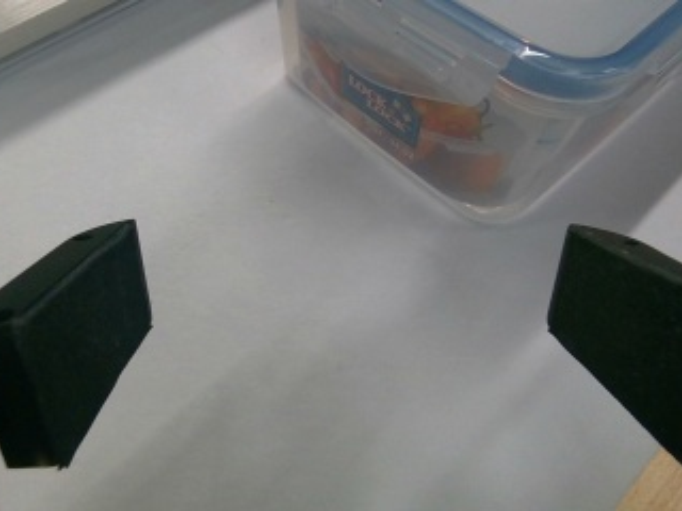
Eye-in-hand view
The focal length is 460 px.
**Question:** Tell me if the surface at (244,286) is nearer to the camera than 30 cm.
**Answer:** Yes.

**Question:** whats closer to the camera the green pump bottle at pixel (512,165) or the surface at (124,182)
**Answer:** Not in view.

**Question:** Out of the surface at (305,79) and the box at pixel (506,96), which one is the farther away?
**Answer:** surface at (305,79)

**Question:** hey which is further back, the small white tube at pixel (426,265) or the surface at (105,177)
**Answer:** No small white tube visible.

